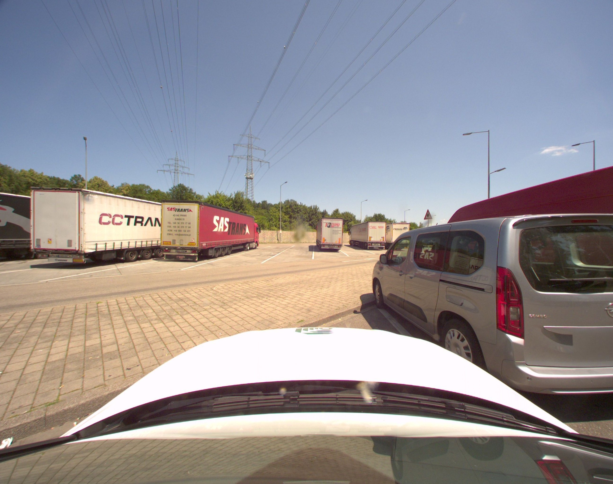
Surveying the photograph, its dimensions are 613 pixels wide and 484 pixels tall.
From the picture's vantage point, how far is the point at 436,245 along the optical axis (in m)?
2.97

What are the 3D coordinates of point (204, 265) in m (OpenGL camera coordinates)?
(-6.46, -1.49, -13.97)

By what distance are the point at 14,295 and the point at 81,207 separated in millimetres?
6585

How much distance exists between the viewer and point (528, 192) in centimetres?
439

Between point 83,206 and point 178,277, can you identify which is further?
point 83,206

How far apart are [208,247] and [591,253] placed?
1742 cm

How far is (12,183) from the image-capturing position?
72.9 meters

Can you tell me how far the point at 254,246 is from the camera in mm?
28842

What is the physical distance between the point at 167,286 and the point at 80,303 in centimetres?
256

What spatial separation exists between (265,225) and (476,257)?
159 ft

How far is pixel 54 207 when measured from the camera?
11.4 m

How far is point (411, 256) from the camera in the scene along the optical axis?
146 inches

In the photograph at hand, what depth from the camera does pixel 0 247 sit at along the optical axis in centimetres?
1317

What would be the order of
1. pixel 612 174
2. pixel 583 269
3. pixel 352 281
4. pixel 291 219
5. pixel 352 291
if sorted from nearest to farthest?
pixel 583 269
pixel 612 174
pixel 352 291
pixel 352 281
pixel 291 219

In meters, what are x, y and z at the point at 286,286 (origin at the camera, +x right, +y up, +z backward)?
(-0.73, -1.37, -6.94)

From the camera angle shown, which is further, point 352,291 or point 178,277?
point 178,277

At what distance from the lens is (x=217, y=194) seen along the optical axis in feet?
144

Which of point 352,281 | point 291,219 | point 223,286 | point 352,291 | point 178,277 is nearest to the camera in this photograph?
point 352,291

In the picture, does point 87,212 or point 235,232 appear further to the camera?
point 235,232

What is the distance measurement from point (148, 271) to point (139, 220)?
5.40 m

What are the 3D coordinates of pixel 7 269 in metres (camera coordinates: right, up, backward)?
(-14.85, -1.41, -11.25)

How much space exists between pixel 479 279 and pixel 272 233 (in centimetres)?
4677

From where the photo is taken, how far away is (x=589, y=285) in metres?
1.96
